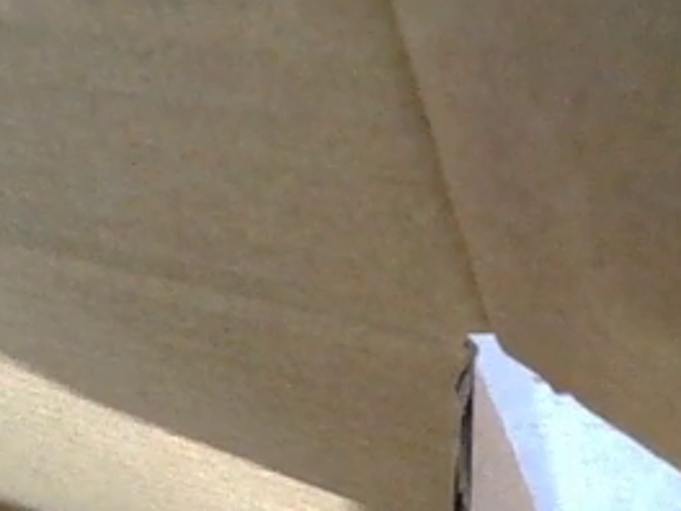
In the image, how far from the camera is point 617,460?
0.248 meters

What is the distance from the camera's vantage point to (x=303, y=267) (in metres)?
0.069

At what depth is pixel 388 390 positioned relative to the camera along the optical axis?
7.9cm

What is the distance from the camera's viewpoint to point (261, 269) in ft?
0.234

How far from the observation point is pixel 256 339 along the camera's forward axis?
8.1cm

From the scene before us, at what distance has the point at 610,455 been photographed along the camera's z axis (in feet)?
0.818

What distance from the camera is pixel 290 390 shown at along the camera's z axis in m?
0.087
